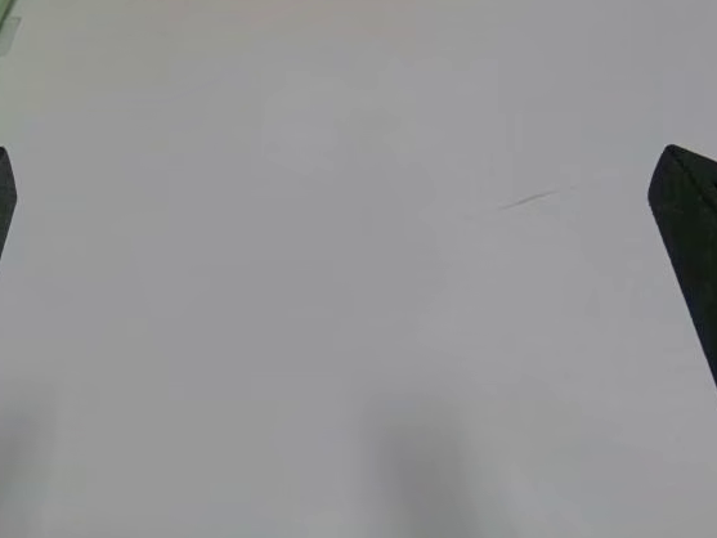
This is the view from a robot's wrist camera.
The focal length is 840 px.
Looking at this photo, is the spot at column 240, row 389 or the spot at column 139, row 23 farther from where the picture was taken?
spot at column 139, row 23
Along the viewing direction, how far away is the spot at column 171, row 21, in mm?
343
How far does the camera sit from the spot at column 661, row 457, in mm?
217
